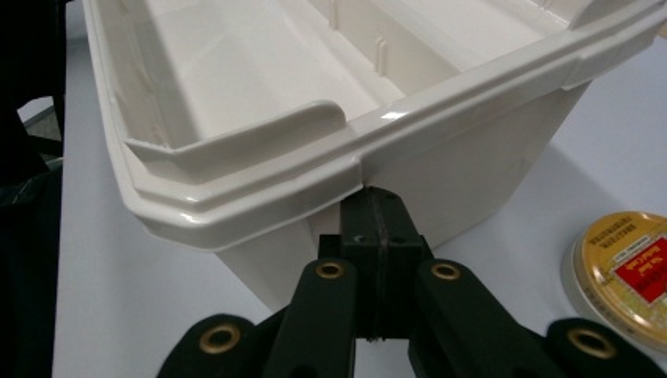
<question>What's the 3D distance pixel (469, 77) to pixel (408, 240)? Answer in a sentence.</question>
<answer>The 3D distance between pixel (469, 77) and pixel (408, 240) comes to 48 mm.</answer>
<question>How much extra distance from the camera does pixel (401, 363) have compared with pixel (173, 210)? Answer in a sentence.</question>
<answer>Along the viewing axis, pixel (401, 363) lies beyond pixel (173, 210) by 96 mm.</answer>
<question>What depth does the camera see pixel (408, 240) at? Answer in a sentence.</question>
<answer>Pixel (408, 240) appears at a camera distance of 76 mm.</answer>
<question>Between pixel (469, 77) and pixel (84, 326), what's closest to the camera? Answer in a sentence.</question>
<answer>In the comparison between pixel (469, 77) and pixel (84, 326), the closer to the camera is pixel (469, 77).</answer>
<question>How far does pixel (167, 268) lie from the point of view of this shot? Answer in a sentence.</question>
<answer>Pixel (167, 268) appears at a camera distance of 209 mm.</answer>
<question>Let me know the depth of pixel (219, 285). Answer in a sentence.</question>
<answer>The distance from the camera to pixel (219, 285) is 201 mm.</answer>
